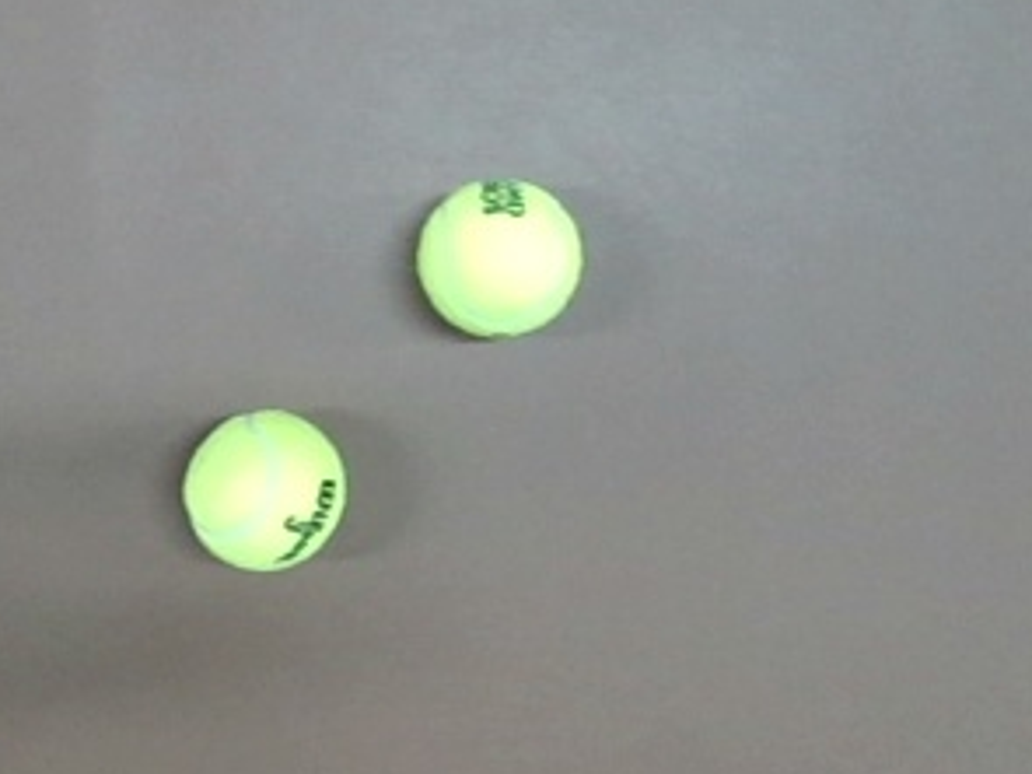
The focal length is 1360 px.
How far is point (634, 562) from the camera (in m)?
0.623
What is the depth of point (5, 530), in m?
0.615
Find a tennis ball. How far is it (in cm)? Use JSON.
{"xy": [264, 481], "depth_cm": 55.4}
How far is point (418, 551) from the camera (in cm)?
62.1
